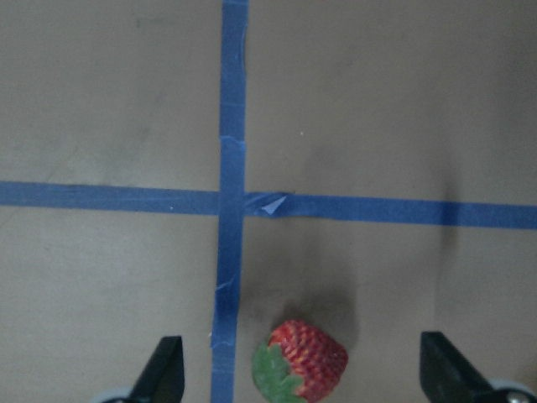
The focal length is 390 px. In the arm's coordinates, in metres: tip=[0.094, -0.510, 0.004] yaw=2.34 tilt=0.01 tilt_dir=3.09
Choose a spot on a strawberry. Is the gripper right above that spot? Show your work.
Strawberry: at (300, 359)
Where the gripper would land: (299, 343)
Gap right in the picture: about -0.001 m
Gap up in the picture: about 0.001 m
Picture right, in the arm's axes = (cos(yaw), sin(yaw)) = (cos(2.34), sin(2.34)) = (-0.696, 0.718)
Picture up, in the arm's axes = (-sin(yaw), cos(yaw)) = (-0.718, -0.696)
Move = gap right * picture right + gap up * picture up = -0.001 * (-0.696, 0.718) + 0.001 * (-0.718, -0.696) = (0.000, -0.001) m
New position = tip + move = (0.094, -0.510) + (0.000, -0.001) = (0.094, -0.511) m
Length of the move = sqrt(0.000^2 + (-0.001)^2) = 0.001 m
Lined up (within 0.02 m)? 0.001 < 0.02, so yes
